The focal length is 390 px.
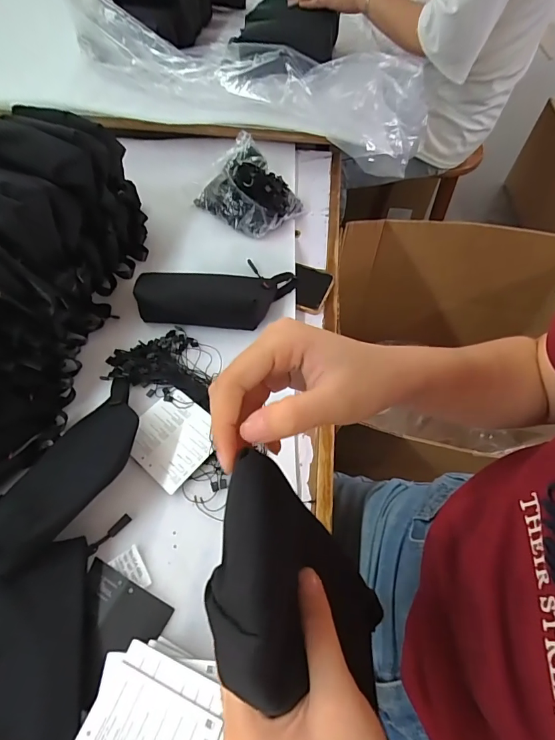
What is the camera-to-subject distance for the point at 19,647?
330 millimetres

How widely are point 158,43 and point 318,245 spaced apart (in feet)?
1.688

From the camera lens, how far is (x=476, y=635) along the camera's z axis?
27.6cm

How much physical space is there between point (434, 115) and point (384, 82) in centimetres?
22.9

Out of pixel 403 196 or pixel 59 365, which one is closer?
pixel 59 365

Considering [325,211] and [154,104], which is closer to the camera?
[325,211]

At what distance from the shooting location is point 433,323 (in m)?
1.172

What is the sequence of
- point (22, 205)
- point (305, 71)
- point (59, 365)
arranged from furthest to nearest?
point (305, 71)
point (59, 365)
point (22, 205)

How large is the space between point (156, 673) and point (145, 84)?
0.932m

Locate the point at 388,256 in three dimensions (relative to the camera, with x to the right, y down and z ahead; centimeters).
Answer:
(27.9, -28.4, 98.5)

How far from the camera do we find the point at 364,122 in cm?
69.6

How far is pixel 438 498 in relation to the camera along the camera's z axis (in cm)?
40.2

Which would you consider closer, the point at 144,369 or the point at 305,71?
the point at 144,369

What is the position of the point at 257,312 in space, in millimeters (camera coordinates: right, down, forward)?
(-25, -74, 507)

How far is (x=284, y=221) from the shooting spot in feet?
2.097

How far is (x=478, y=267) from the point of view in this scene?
39.92 inches

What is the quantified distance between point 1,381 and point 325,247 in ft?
1.559

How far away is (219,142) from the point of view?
0.761m

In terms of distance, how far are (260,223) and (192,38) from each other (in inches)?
26.77

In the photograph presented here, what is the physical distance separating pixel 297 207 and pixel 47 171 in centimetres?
36.5

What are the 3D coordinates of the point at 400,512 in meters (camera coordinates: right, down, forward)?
(0.136, 0.159, 0.437)

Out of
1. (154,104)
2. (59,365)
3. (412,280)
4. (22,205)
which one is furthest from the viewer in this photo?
(412,280)

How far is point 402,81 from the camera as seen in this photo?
0.706 metres
